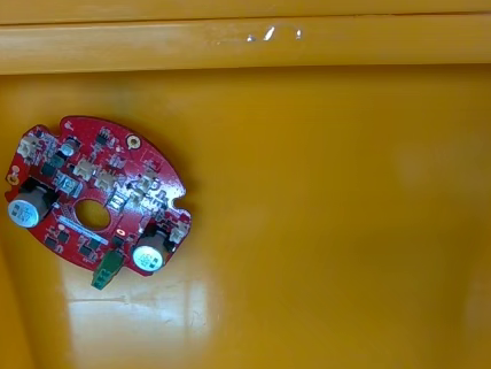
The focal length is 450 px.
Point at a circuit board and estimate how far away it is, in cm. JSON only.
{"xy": [139, 192], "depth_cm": 22.0}
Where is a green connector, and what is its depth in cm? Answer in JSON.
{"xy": [110, 264], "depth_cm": 23.5}
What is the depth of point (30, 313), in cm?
26.7
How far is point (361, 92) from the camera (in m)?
0.214
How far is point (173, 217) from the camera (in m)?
0.227
